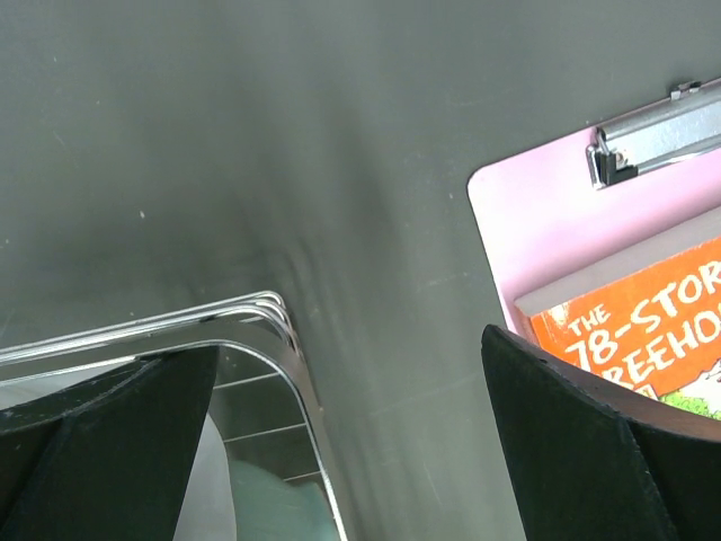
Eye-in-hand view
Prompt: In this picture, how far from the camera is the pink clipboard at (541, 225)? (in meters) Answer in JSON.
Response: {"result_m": 0.219}

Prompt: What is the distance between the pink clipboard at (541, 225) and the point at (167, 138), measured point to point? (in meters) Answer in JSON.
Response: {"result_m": 0.184}

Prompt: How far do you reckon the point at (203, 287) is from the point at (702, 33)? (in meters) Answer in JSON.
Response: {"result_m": 0.263}

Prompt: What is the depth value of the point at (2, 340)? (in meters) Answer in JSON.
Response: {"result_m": 0.225}

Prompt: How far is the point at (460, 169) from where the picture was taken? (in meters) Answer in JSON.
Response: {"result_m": 0.211}

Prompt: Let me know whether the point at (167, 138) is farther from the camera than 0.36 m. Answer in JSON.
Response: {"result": false}

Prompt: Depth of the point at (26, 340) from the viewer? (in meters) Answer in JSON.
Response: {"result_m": 0.226}

